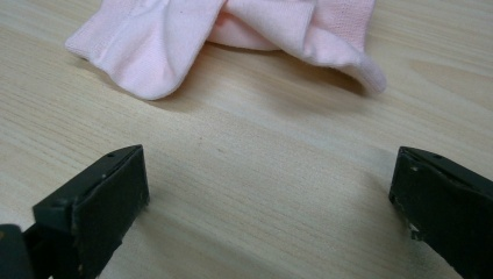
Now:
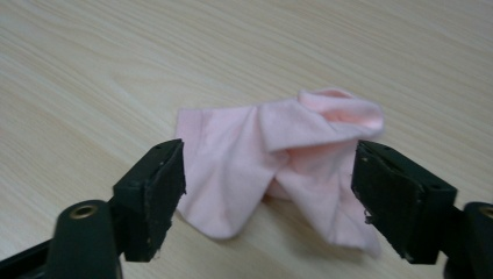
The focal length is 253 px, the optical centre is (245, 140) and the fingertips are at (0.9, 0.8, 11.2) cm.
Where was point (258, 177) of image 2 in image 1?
[204, 7]
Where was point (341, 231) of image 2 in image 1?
[322, 48]
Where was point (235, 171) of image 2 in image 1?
[175, 9]
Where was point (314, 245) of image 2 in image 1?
[296, 98]
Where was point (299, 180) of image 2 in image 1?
[262, 2]
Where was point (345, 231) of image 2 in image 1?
[329, 48]
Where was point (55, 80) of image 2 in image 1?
out of view
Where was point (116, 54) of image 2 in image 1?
out of view
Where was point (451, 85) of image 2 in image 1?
out of view
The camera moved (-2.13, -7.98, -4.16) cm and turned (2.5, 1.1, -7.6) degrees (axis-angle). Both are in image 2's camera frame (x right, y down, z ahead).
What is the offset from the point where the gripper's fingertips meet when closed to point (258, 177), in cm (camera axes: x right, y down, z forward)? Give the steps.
In image 1: (204, 7)
Lens distortion: small
Without the rotation = (204, 7) rotated by (-2.5, -1.1, 7.6) degrees = (217, 16)
Disparity in y = 16 - 177 = -161 px
Pixels from centre = 16 - 140 = -124 px
Depth = (focal length × move down - pixels from centre × move ahead) / disparity = (253 × (-7.98) - (-124) × (-4.16)) / (-161) = (-2018.94 - 515.84) / (-161) = -2534.78 / (-161) = 15.7 cm
Right of the camera = (x - centre x) × depth / focal length = (258 - 245) × 15.7 / 253 = 0.8 cm
Down from the camera = (y - centre y) × depth / focal length = (177 - 140) × 15.7 / 253 = 2.3 cm
Offset = (right, down, depth) - fingertips = (0.8, 2.3, 15.7) - (0.9, 0.8, 11.2) = (-0.1, 1.5, 4.5) cm
Between the fingers? no
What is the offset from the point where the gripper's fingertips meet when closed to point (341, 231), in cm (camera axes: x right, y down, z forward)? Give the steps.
In image 1: (322, 48)
Lens distortion: small
Without the rotation = (322, 48) rotated by (-2.5, -1.1, 7.6) degrees = (326, 71)
Disparity in y = 71 - 231 = -160 px
Pixels from centre = 71 - 140 = -69 px
Depth = (focal length × move down - pixels from centre × move ahead) / disparity = (253 × (-7.98) - (-69) × (-4.16)) / (-160) = (-2018.94 - 287.04) / (-160) = -2305.98 / (-160) = 14.4 cm
Right of the camera = (x - centre x) × depth / focal length = (341 - 245) × 14.4 / 253 = 5.5 cm
Down from the camera = (y - centre y) × depth / focal length = (231 - 140) × 14.4 / 253 = 5.2 cm
Offset = (right, down, depth) - fingertips = (5.5, 5.2, 14.4) - (0.9, 0.8, 11.2) = (4.6, 4.4, 3.2) cm
Between the fingers? no
